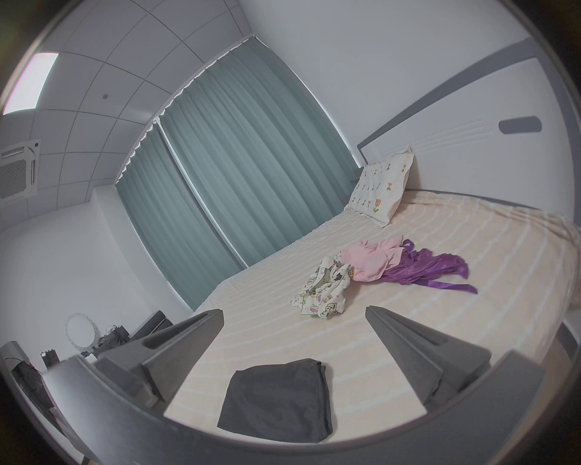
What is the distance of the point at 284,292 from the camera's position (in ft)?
2.505

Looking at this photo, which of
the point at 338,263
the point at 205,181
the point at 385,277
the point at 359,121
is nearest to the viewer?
the point at 385,277

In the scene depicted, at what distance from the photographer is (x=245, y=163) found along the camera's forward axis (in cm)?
163.4

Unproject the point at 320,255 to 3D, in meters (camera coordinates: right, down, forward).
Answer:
(0.178, 0.130, 0.913)

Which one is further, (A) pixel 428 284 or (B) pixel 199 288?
(B) pixel 199 288

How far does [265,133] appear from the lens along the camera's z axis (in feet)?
4.987

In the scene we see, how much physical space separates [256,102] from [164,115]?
1387 mm

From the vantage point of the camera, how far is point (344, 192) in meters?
1.669

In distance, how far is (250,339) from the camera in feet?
1.829

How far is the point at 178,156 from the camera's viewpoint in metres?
1.654

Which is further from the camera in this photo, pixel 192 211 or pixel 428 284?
pixel 192 211

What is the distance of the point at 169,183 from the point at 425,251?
259.9cm

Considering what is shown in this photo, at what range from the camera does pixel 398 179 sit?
0.691 metres

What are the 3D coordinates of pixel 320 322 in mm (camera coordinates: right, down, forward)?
(100, 287, 458)

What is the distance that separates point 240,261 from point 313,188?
1.287m

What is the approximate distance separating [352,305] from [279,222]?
1438 millimetres

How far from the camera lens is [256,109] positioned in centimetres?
144.4

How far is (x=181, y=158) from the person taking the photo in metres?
1.658

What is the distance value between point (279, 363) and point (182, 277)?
8.199 feet

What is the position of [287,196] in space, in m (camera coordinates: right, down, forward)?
(-0.032, -0.403, 1.714)

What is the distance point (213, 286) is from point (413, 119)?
275.2cm

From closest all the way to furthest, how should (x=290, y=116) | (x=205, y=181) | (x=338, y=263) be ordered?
(x=338, y=263)
(x=290, y=116)
(x=205, y=181)

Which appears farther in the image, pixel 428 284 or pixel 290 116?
pixel 290 116
